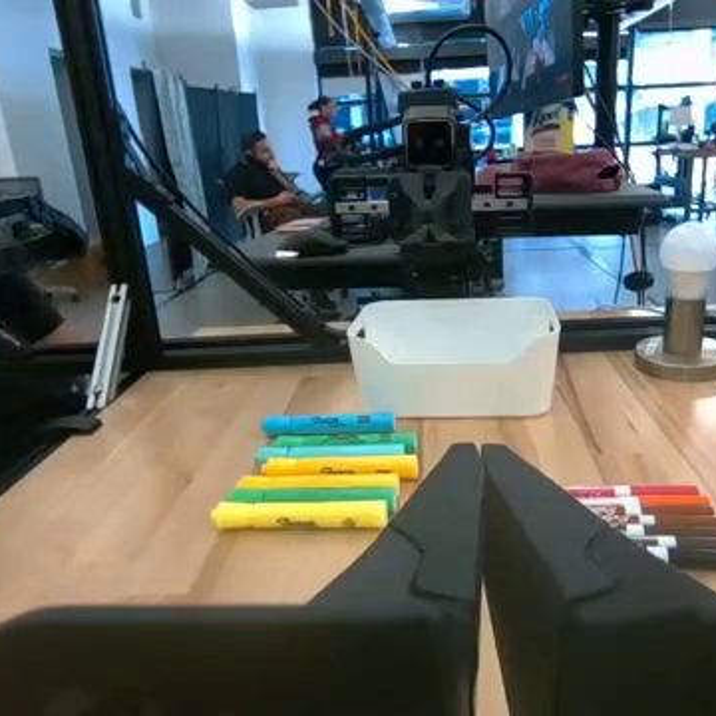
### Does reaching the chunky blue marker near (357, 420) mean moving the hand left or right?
Left.

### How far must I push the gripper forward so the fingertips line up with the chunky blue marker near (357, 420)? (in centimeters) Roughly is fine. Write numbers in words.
Forty centimetres.

